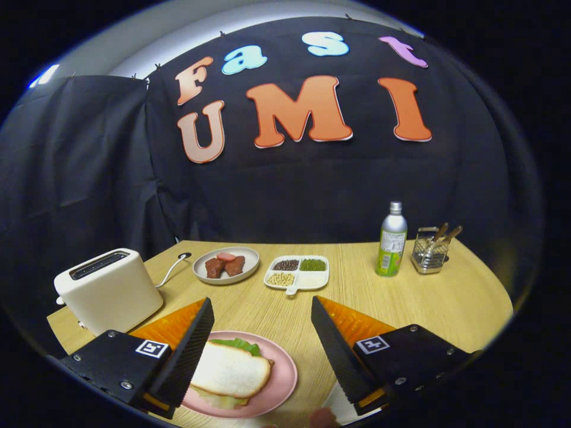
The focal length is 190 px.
Q: Quick one: depth of the cream toaster at 109,290? (Unit: centimetres)
A: 20.7 centimetres
Q: What's the camera depth reading for the green bottle at 391,239? (Unit: centimetres)
A: 36.5 centimetres
Q: Tell me how far into the scene the surface at 220,295 sits, measured from the camera. (Unit: centimetres)
A: 38.8 centimetres
Q: Tell me the distance between the camera and the surface at 218,233. (Unit: centimetres)
A: 95.4 centimetres
Q: Which is at less depth: the surface at 244,185 or the surface at 342,194?
A: the surface at 342,194
Q: Give me the range from the camera to the surface at 184,88. (Unit: centimetres)
A: 72.6 centimetres
Q: What depth would a depth sensor at the camera report for the surface at 414,175? (Unit: centimetres)
A: 56.0 centimetres
Q: Compute the depth of the surface at 361,92 in camera coordinates. (Unit: centimetres)
A: 52.3 centimetres
